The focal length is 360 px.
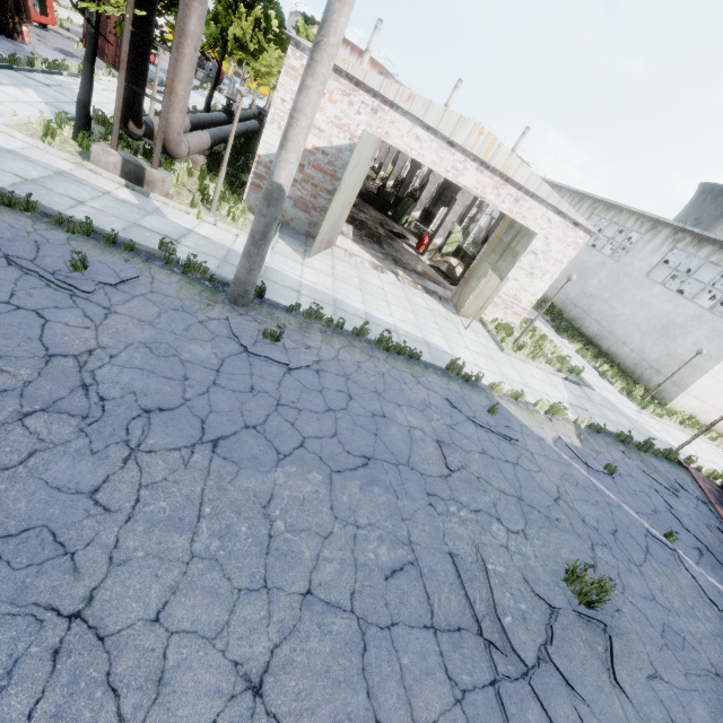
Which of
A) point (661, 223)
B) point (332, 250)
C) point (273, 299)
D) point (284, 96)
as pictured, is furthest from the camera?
point (661, 223)

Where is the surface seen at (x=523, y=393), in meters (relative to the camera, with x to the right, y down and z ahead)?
(4.83, 0.96, 10.77)

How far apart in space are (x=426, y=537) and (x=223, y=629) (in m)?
2.90

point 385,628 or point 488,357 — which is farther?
point 488,357

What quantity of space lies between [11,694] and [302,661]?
2.12m

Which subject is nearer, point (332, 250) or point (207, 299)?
point (207, 299)

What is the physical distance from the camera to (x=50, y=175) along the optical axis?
8.13 meters

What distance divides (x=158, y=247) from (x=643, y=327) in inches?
979

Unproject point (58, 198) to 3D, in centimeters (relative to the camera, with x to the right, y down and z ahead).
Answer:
(-635, -342, 757)

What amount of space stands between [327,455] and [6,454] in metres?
3.59

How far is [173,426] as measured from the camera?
4.66m

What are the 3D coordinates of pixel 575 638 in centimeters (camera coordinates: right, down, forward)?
(294, 380, 496)

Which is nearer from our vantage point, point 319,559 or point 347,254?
point 319,559

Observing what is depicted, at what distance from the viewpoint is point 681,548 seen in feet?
27.6

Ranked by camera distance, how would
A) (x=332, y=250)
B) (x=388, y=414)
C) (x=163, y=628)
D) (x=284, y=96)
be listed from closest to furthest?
(x=163, y=628), (x=388, y=414), (x=284, y=96), (x=332, y=250)

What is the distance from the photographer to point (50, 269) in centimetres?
583

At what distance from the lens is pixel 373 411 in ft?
22.7

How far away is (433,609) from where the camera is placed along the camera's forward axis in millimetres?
4387

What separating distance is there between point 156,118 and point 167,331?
9423 mm

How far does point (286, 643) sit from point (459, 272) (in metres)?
19.3

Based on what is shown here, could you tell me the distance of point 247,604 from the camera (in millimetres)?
3527

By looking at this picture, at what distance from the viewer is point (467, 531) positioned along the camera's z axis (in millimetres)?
5648

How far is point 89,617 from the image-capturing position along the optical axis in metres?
2.95
